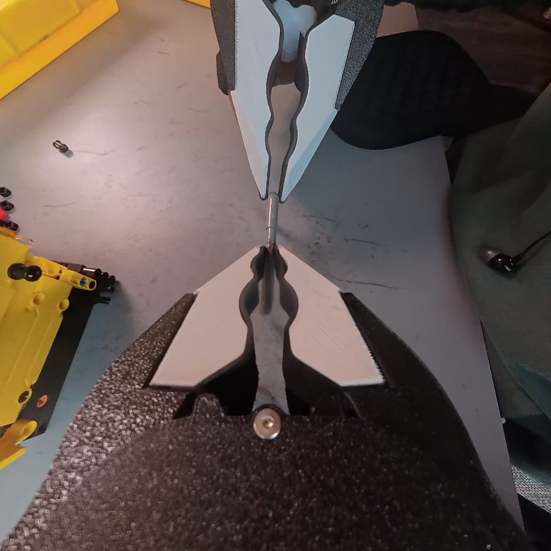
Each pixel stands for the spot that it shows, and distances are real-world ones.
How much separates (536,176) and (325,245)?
0.15 meters

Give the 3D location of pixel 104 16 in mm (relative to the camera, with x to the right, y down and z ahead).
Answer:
(-185, -279, 252)

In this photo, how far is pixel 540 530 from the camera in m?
0.27

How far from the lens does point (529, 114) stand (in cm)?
18.5

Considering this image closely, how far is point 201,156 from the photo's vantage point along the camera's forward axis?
0.714 feet

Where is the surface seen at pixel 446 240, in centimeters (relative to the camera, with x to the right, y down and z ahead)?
(15.1, -3.1, 20.9)

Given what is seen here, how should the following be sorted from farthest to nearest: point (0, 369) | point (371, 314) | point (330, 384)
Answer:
point (0, 369), point (371, 314), point (330, 384)

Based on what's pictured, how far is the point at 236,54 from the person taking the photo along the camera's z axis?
0.13 metres

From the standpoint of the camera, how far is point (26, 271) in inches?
3.91

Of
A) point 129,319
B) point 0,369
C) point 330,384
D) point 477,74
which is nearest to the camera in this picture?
point 330,384

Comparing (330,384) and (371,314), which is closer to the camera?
(330,384)

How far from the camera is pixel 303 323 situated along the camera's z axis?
0.08m

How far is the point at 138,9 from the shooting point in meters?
0.27

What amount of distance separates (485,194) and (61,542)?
275 millimetres

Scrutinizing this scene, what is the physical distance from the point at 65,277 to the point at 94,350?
2.25 inches

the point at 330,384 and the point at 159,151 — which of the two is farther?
the point at 159,151

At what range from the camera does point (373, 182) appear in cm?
22.2

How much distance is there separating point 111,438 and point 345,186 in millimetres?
228

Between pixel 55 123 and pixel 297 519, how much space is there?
326 mm

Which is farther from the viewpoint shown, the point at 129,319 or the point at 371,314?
the point at 129,319

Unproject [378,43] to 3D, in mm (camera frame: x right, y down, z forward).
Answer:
(107, -241, 244)

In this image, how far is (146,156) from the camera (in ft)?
0.70
